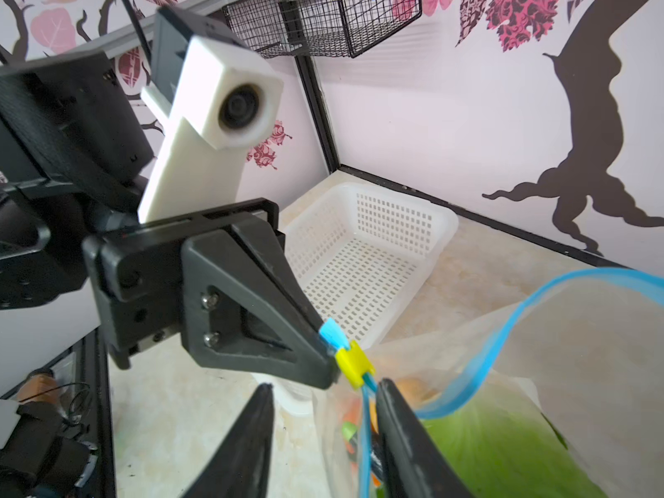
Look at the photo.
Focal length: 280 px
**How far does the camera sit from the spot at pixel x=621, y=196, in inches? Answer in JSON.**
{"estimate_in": 15.8}

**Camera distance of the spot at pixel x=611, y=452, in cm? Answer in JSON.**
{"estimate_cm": 29.9}

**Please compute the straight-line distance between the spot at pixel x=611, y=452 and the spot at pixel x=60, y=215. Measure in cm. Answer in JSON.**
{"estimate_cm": 51.6}

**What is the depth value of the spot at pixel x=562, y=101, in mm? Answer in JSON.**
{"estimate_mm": 387}

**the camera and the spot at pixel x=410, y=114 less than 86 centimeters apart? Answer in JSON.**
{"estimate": true}

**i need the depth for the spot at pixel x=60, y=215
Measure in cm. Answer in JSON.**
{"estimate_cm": 17.1}

